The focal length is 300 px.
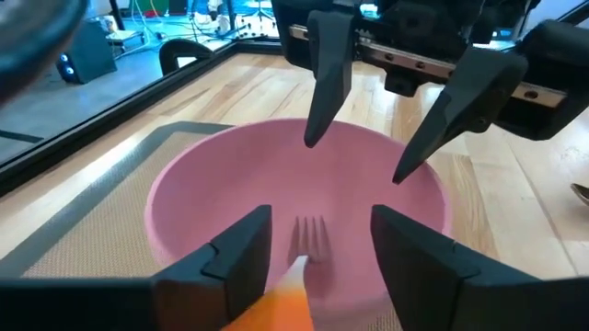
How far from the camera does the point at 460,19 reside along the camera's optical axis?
162 millimetres

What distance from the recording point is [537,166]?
0.288 metres

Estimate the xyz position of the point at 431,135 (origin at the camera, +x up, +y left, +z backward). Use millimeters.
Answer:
(17, -70, -154)

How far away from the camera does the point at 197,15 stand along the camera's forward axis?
4.097 metres

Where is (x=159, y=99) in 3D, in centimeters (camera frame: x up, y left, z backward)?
(10.0, 20.1, -43.5)

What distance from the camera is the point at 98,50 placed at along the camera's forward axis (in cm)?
305.1

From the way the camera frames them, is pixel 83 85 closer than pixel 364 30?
No

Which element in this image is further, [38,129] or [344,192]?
[38,129]

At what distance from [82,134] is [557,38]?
0.413m

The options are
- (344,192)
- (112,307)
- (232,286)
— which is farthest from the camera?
(344,192)

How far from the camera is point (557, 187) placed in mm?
264

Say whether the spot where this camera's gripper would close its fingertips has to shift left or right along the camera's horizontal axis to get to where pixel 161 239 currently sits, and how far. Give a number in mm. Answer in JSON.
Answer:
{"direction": "left", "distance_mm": 70}

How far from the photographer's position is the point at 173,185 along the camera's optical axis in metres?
0.169

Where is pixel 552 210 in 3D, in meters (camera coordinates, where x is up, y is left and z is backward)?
(-0.034, -0.209, -0.240)

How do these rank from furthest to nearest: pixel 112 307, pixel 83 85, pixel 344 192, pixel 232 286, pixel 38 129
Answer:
1. pixel 83 85
2. pixel 38 129
3. pixel 344 192
4. pixel 232 286
5. pixel 112 307

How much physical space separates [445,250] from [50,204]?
31.1 cm

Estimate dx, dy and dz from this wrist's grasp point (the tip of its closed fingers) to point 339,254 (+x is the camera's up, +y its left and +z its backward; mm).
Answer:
(-38, -18, -89)

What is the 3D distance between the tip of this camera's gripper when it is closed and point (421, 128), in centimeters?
8.4

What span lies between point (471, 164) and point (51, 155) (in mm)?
425

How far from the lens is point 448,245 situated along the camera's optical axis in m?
0.072

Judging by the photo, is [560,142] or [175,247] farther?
[560,142]

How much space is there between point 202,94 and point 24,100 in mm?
3177

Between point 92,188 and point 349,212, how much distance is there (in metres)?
0.234

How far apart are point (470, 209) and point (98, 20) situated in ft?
12.657

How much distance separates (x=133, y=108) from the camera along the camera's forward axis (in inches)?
15.58

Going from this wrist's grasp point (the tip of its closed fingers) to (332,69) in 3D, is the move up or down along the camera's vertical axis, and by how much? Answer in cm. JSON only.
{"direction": "up", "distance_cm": 7.6}

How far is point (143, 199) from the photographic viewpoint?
0.259m
